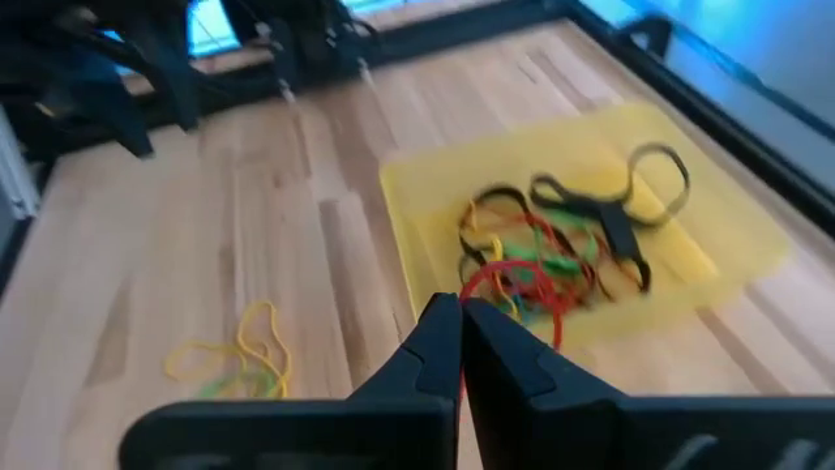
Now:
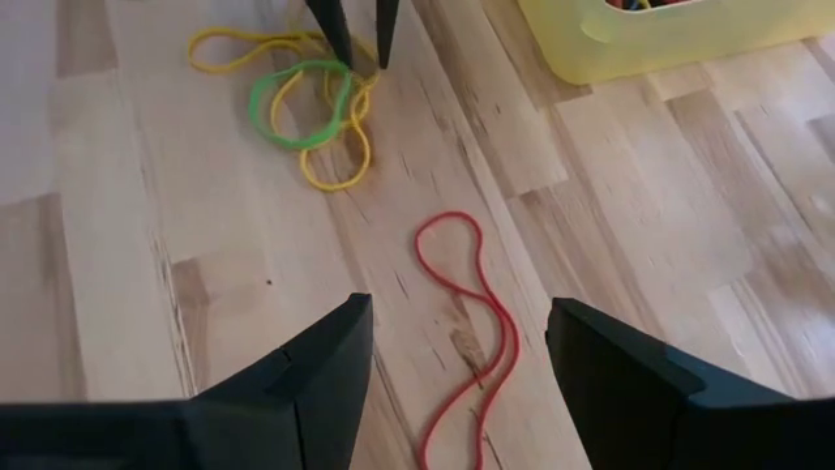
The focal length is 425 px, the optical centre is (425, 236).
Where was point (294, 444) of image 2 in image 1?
on the gripper
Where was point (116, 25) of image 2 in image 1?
[131, 343]
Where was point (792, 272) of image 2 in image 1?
out of view
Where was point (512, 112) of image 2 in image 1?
hidden
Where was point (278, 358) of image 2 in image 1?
on the gripper
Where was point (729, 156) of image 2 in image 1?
hidden
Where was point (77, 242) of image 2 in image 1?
out of view
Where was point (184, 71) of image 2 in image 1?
[162, 379]
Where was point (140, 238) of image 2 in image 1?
out of view
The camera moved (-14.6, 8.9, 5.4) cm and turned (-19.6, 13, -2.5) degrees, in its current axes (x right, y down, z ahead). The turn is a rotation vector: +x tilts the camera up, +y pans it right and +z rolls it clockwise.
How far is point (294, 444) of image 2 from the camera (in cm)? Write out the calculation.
In image 1: it moves with the camera, so can't triangulate
Depth ≈ 5.7 cm
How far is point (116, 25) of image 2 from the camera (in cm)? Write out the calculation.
In image 1: (131, 343)
Lens distortion: small
With the camera's turn undone = (131, 343) rotated by (19.6, -13, 2.5) degrees = (-33, 184)
Parallax in y = 184 - 25 = 159 px
Pixels from centre = 184 - 236 = -52 px
Depth = (focal length × move down - pixels from centre × move ahead) / parallax = (425 × 8.9 - (-52) × 5.4) / 159 = (3782.5 - (-280.8)) / 159 = 4063.3 / 159 = 25.6 cm
